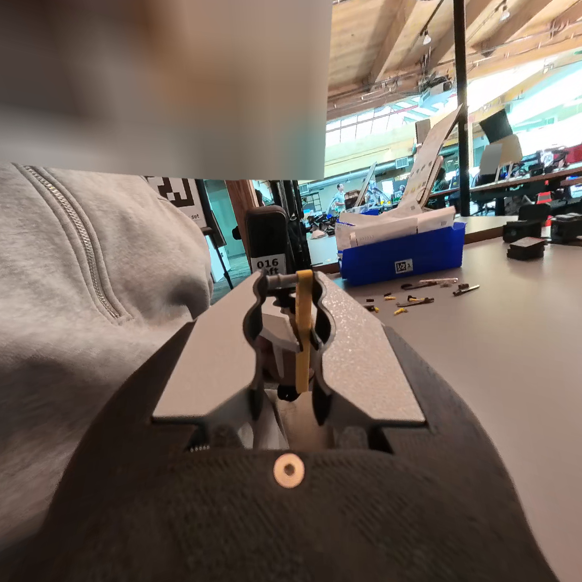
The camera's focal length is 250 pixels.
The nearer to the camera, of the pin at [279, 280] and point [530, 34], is the pin at [279, 280].
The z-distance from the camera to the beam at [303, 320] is 14.8 centimetres.
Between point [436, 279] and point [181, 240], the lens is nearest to point [181, 240].
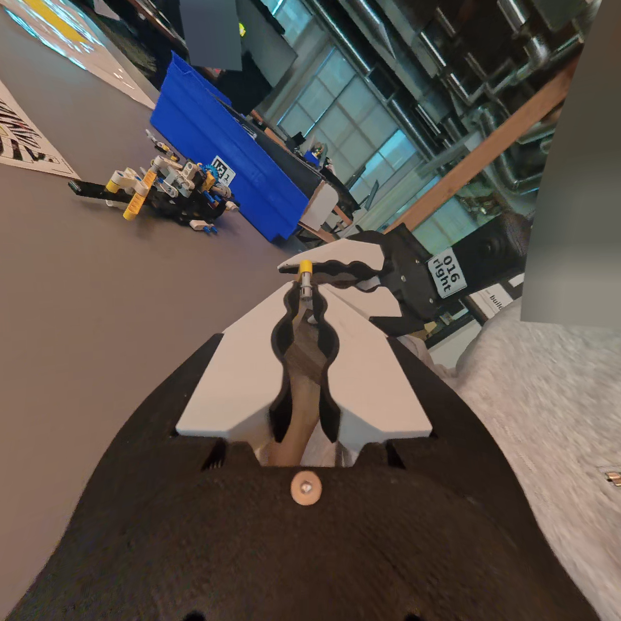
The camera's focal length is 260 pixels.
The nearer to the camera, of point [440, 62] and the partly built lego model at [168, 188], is the partly built lego model at [168, 188].
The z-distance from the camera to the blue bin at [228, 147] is 41.3 centimetres.
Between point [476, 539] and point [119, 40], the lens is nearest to point [476, 539].
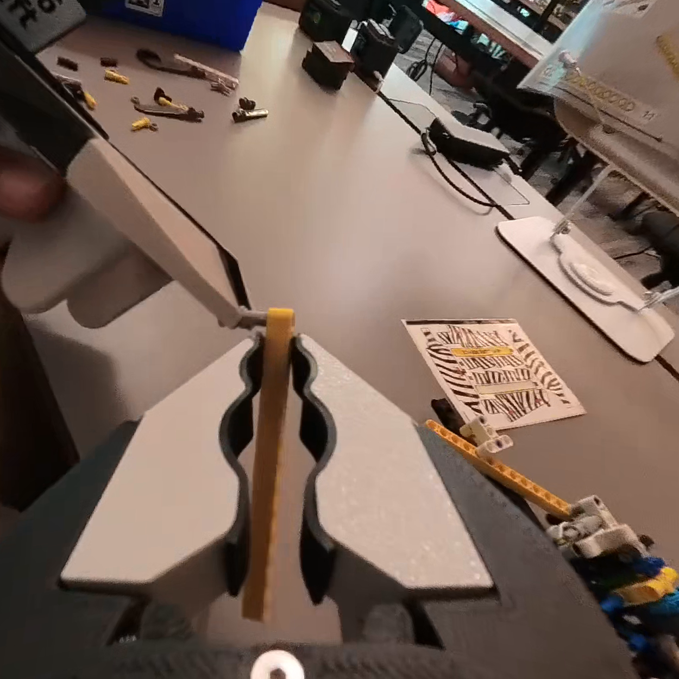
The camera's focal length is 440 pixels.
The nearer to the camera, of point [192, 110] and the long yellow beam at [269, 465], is the long yellow beam at [269, 465].
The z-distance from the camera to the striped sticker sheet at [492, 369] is 37.9 centimetres.
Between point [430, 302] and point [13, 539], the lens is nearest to point [13, 539].
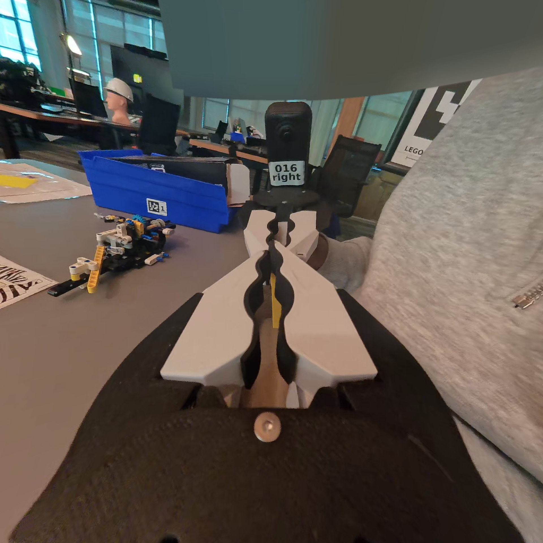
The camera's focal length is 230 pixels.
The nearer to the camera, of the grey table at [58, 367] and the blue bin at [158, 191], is the grey table.
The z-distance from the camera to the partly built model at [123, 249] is 31.7 centimetres.
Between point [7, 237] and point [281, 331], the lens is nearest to point [281, 331].
